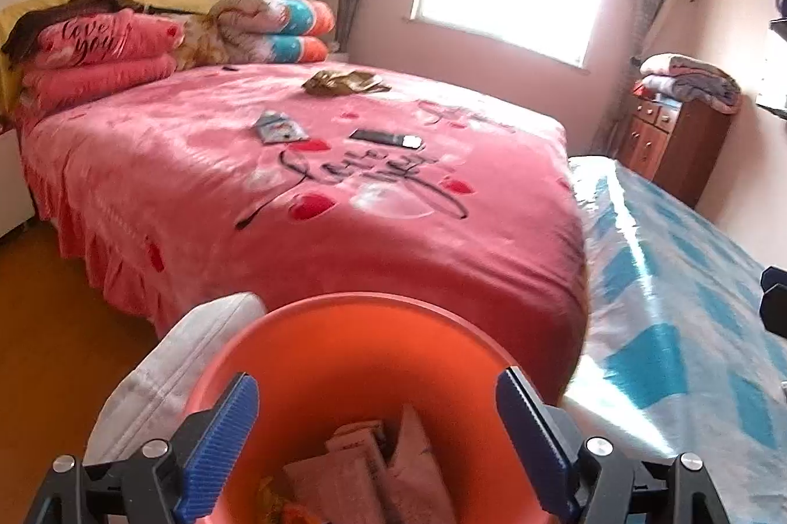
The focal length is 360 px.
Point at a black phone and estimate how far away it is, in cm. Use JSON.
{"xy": [385, 137], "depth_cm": 67.8}
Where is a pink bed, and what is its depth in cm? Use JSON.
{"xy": [324, 180], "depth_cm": 46.0}
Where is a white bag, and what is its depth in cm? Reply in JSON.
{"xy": [172, 360], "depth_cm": 21.9}
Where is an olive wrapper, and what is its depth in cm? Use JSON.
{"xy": [344, 82], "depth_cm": 99.6}
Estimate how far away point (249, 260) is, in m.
0.39
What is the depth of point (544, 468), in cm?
7.3
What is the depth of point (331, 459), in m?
0.30
